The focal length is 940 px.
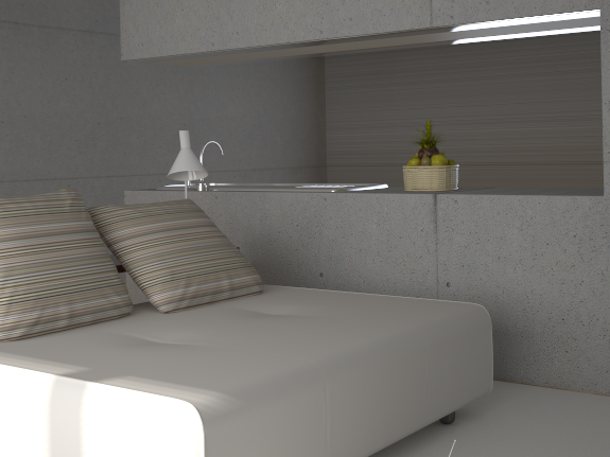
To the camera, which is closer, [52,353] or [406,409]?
[52,353]

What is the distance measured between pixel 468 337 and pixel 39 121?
424 cm

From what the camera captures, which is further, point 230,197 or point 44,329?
point 230,197

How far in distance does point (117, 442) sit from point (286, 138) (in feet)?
23.6

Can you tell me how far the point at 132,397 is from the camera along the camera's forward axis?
302 cm

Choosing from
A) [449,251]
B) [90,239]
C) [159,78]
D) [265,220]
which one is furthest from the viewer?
[159,78]

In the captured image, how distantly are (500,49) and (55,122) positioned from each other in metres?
4.53

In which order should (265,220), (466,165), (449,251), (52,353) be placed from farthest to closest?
(466,165) > (265,220) > (449,251) > (52,353)

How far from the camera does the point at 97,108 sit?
7.75 meters

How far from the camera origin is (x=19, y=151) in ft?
23.3

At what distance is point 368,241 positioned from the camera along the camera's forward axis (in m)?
5.68

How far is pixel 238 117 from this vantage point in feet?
30.6

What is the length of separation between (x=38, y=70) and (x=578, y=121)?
504 cm

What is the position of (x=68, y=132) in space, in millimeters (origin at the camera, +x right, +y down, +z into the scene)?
(-1925, -782, 7498)

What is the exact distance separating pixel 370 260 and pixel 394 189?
655mm

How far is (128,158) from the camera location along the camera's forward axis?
808 centimetres

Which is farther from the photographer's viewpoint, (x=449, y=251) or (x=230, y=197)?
(x=230, y=197)

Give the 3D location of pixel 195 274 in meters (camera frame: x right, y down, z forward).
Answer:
(-0.54, 0.22, 4.63)

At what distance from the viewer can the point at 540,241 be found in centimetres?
508

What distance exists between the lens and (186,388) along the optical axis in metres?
3.06

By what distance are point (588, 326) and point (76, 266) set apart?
8.61ft

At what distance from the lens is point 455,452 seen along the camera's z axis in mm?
4063

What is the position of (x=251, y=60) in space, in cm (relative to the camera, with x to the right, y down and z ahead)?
(-40, -126, 696)
